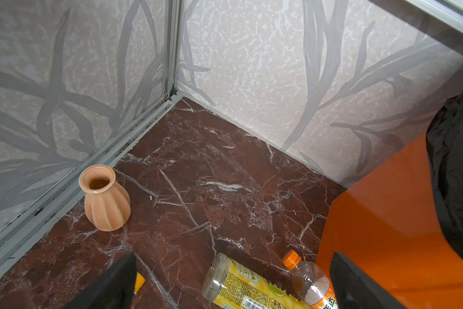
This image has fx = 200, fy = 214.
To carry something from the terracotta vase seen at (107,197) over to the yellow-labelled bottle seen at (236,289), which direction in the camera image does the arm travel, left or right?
Right.
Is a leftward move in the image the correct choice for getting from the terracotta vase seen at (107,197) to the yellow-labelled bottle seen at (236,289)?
No.
